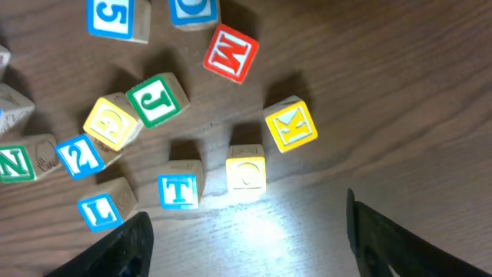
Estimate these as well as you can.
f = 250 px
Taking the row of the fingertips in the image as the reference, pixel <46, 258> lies below it.
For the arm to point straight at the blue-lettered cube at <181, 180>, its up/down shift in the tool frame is 3.9 cm down.
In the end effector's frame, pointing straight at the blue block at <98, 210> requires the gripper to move down.
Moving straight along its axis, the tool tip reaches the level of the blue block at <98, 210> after 8.5 cm.
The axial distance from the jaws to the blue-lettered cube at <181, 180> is 8.9 cm.
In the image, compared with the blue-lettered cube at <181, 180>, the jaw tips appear lower.
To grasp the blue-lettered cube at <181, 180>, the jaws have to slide left.
